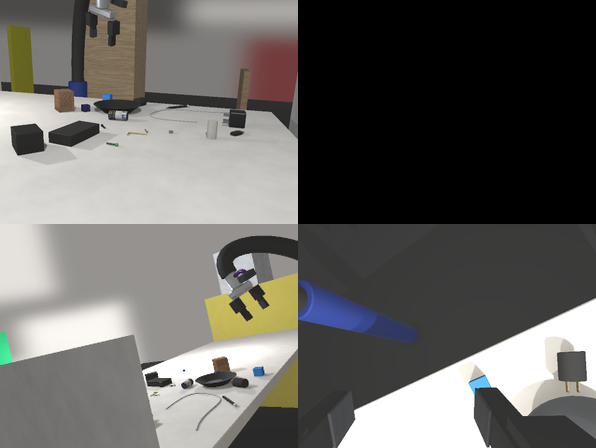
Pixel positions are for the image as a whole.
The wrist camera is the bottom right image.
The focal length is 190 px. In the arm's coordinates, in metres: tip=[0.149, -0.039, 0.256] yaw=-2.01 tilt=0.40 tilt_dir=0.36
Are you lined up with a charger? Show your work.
Charger: at (572, 368)
Going straight down, the gripper lands at: (456, 376)
Error right in the picture: about 0.158 m
Error up in the picture: about 0.014 m
Picture right, in the arm's axes = (cos(yaw), sin(yaw)) = (cos(-2.01), sin(-2.01)) = (-0.425, -0.905)
Picture up, in the arm's axes = (-sin(yaw), cos(yaw)) = (0.905, -0.425)
Move = error right * picture right + error up * picture up = 0.158 * (-0.425, -0.905) + 0.014 * (0.905, -0.425) = (-0.054, -0.149) m
Target = tip + move = (0.149, -0.039) + (-0.054, -0.149) = (0.095, -0.188) m
Length of the move = sqrt((-0.054)^2 + (-0.149)^2) = 0.158 m
Lined up (within 0.02 m)? 0.158 >= 0.02, so no
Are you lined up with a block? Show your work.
Block: at (479, 383)
Going straight down, the gripper lands at: (456, 376)
Error right in the picture: about 0.038 m
Error up in the picture: about -0.009 m
Picture right, in the arm's axes = (cos(yaw), sin(yaw)) = (cos(-2.01), sin(-2.01)) = (-0.425, -0.905)
Picture up, in the arm's axes = (-sin(yaw), cos(yaw)) = (0.905, -0.425)
Move = error right * picture right + error up * picture up = 0.038 * (-0.425, -0.905) + (-0.009) * (0.905, -0.425) = (-0.024, -0.031) m
Target = tip + move = (0.149, -0.039) + (-0.024, -0.031) = (0.125, -0.070) m
Length of the move = sqrt((-0.024)^2 + (-0.031)^2) = 0.039 m
Lined up (within 0.02 m)? 0.039 >= 0.02, so no
